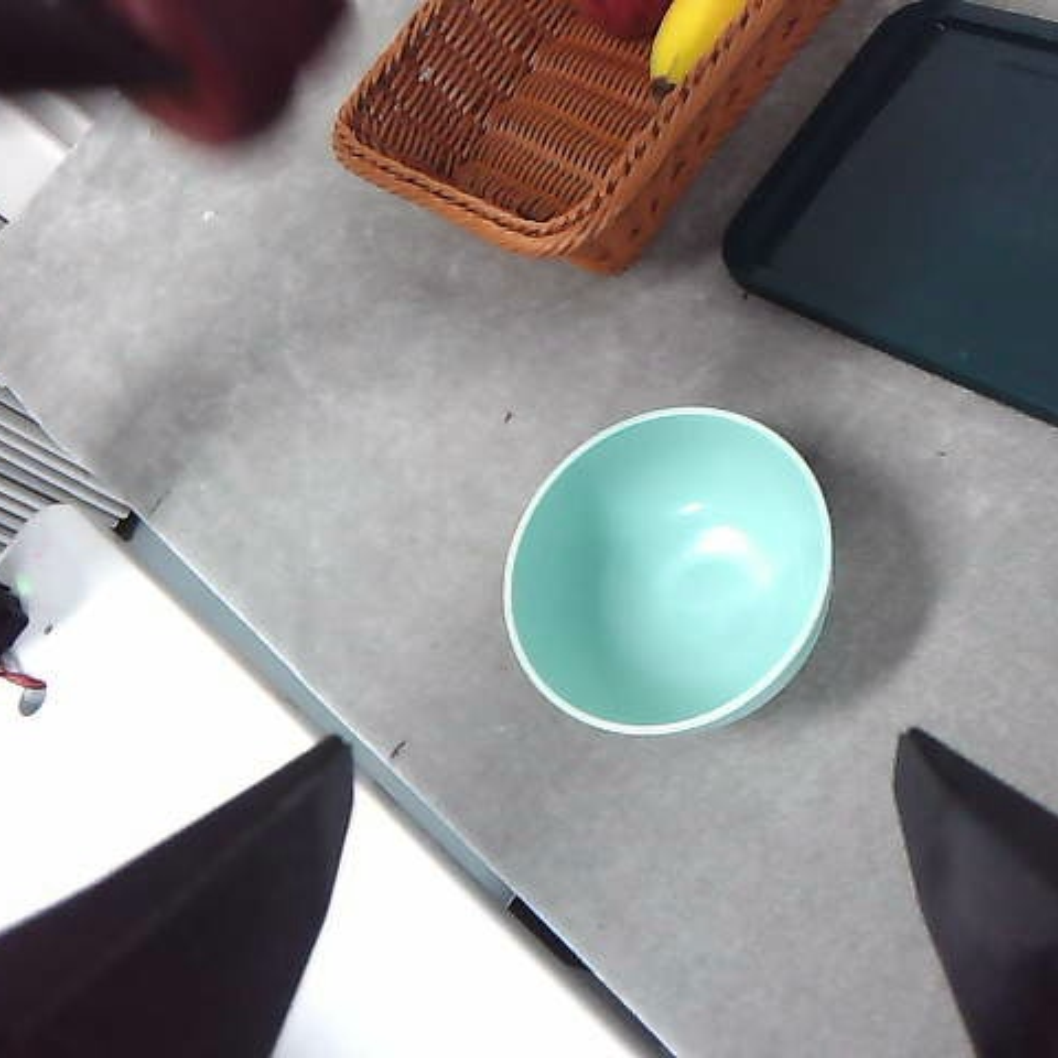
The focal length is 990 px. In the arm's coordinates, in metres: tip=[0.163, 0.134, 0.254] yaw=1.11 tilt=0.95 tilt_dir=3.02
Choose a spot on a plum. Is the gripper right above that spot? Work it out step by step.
Plum: at (234, 54)
Where the gripper would land: (933, 955)
Offset right in the picture: about -0.079 m
Offset up in the picture: about 0.150 m
Picture right, in the arm's axes = (cos(yaw), sin(yaw)) = (cos(1.11), sin(1.11)) = (0.445, 0.896)
Picture up, in the arm's axes = (-sin(yaw), cos(yaw)) = (-0.896, 0.445)
Move = offset right * picture right + offset up * picture up = -0.079 * (0.445, 0.896) + 0.150 * (-0.896, 0.445) = (-0.170, -0.004) m
Target = tip + move = (0.163, 0.134) + (-0.170, -0.004) = (-0.007, 0.130) m
Distance to move = sqrt((-0.170)^2 + (-0.004)^2) = 0.170 m
Lined up (within 0.02 m)? 0.170 >= 0.02, so no
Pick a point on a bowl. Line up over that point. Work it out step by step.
Bowl: at (671, 569)
Where the gripper would land: (933, 955)
Offset right in the picture: about -0.079 m
Offset up in the picture: about 0.143 m
Picture right, in the arm's axes = (cos(yaw), sin(yaw)) = (cos(1.11), sin(1.11)) = (0.445, 0.896)
Picture up, in the arm's axes = (-sin(yaw), cos(yaw)) = (-0.896, 0.445)
Move = offset right * picture right + offset up * picture up = -0.079 * (0.445, 0.896) + 0.143 * (-0.896, 0.445) = (-0.163, -0.007) m
Target = tip + move = (0.163, 0.134) + (-0.163, -0.007) = (0.000, 0.127) m
Distance to move = sqrt((-0.163)^2 + (-0.007)^2) = 0.163 m
Lined up already (within 0.02 m)? 0.163 >= 0.02, so no
